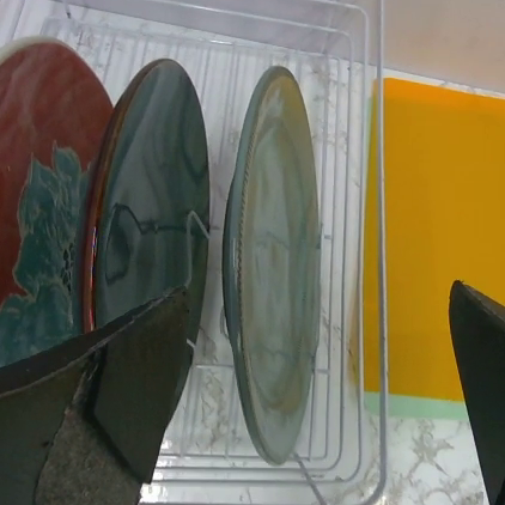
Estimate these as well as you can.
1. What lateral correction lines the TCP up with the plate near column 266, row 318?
left by 2.7 cm
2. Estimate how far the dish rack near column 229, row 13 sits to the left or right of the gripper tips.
left by 8.7 cm
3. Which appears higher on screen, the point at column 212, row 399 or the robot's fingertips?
the robot's fingertips
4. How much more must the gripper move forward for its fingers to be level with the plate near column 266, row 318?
about 3.9 cm
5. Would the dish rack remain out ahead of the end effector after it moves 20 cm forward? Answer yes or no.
yes
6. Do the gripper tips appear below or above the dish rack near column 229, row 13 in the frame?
below
